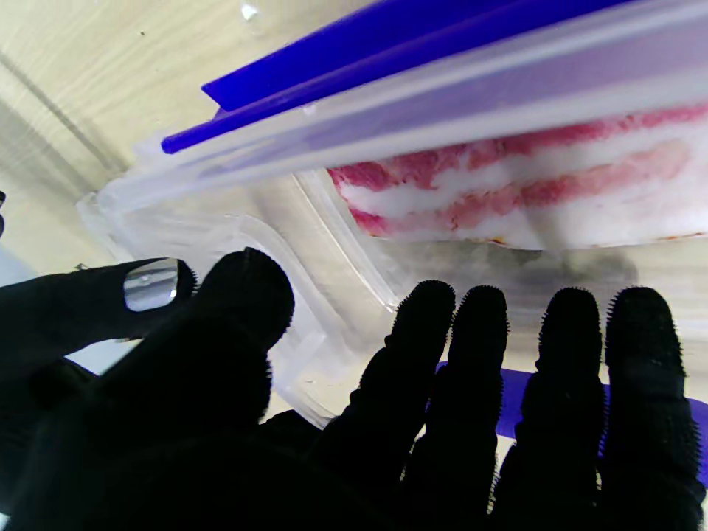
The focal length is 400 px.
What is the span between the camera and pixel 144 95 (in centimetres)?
19.0

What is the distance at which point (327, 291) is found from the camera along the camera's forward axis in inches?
9.02

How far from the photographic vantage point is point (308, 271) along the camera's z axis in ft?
0.736

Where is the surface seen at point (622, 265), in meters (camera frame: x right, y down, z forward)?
(0.088, 0.000, 0.123)

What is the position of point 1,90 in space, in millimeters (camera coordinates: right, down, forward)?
(-206, -103, 258)

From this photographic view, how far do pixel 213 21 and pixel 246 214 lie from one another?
9.6 centimetres

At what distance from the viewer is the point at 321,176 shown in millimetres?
171

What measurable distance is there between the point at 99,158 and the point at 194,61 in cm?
12.9

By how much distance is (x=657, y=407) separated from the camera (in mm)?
90

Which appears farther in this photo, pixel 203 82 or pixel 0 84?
pixel 0 84

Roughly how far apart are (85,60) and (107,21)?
3.5 cm

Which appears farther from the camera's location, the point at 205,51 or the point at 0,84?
the point at 0,84

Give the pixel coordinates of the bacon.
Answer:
(582, 178)

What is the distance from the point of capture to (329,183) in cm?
17.0

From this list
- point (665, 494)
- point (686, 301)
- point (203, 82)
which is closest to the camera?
point (665, 494)

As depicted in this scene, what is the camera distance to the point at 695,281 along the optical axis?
113 millimetres

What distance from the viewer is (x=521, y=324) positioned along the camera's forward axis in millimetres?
166

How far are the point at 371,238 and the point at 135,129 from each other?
0.133 m
